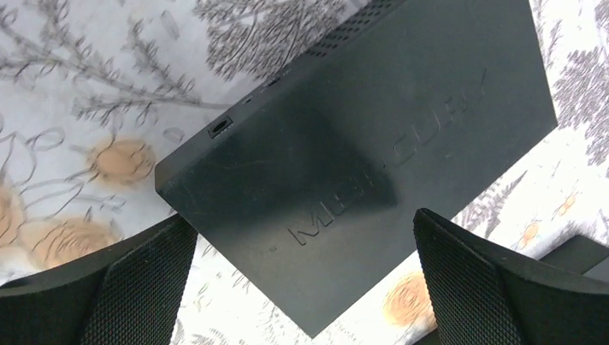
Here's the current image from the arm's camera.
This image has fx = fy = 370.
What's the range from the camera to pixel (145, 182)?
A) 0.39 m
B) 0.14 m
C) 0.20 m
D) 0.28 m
B
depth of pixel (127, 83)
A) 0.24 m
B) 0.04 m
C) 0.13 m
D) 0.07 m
C
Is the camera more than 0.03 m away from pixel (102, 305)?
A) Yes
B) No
A
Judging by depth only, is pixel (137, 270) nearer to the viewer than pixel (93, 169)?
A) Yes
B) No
A
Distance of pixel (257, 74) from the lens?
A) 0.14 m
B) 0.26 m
A
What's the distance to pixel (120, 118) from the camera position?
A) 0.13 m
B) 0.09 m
A
